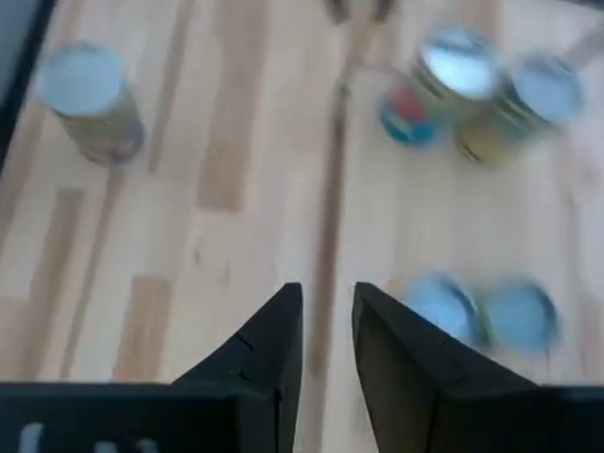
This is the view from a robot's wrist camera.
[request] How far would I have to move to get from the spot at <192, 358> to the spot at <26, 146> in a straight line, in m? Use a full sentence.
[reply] The Euclidean distance from the spot at <192, 358> to the spot at <26, 146> measures 0.271 metres.
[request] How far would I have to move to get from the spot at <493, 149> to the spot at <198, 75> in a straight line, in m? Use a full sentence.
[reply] The Euclidean distance from the spot at <493, 149> to the spot at <198, 75> measures 0.327 metres.
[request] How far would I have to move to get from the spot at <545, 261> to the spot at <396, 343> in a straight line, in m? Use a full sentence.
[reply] The Euclidean distance from the spot at <545, 261> to the spot at <396, 343> measures 0.492 metres.
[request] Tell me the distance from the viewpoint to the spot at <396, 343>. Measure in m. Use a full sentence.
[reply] The distance between the lens and the spot at <396, 343> is 0.071 metres.
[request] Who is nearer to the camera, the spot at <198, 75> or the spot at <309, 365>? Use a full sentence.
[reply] Of the spot at <198, 75> and the spot at <309, 365>, nearest the camera position is the spot at <309, 365>.
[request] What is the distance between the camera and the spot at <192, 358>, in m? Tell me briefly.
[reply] The spot at <192, 358> sits 0.388 metres from the camera.
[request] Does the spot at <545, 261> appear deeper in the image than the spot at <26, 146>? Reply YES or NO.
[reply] YES
